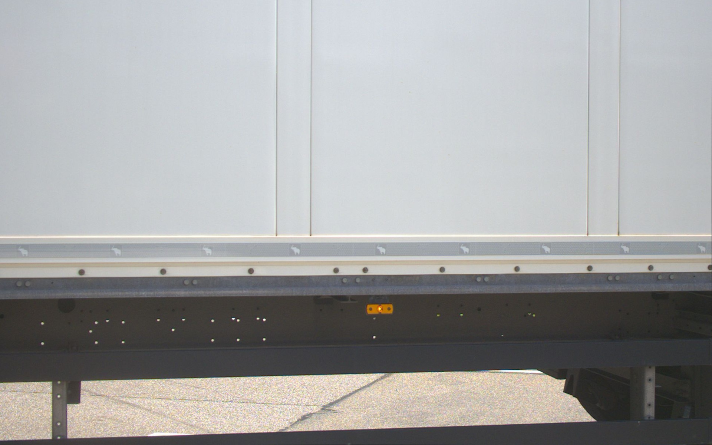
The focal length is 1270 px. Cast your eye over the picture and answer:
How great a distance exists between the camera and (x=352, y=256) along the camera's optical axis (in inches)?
184

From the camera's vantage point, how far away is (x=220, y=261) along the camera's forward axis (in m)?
4.61

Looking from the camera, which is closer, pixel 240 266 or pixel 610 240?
pixel 240 266

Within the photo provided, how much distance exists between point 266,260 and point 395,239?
660 millimetres

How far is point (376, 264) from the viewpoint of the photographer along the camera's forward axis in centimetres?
474

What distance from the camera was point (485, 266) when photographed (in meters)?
4.80

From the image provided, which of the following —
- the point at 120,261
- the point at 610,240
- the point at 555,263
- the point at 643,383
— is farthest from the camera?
the point at 643,383

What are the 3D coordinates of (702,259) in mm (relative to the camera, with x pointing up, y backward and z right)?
(-159, -4917, 1350)

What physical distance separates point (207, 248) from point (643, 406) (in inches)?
118

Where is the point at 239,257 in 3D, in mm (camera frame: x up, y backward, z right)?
(-143, -4637, -416)

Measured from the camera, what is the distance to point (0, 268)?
4463 millimetres

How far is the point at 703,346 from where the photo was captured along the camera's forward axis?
5.37 meters

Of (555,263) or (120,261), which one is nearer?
(120,261)

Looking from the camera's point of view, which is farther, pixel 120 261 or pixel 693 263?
pixel 693 263

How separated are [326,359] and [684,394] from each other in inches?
83.6

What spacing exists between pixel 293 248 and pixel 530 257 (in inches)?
36.4

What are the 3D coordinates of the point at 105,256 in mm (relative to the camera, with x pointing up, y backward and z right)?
(-139, -4638, -904)

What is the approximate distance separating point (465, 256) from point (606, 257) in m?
0.56

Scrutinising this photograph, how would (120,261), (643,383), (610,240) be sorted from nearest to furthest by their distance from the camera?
1. (120,261)
2. (610,240)
3. (643,383)

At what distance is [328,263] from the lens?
4.70m

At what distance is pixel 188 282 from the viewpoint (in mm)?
4900

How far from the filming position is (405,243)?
199 inches

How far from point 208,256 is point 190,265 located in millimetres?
74
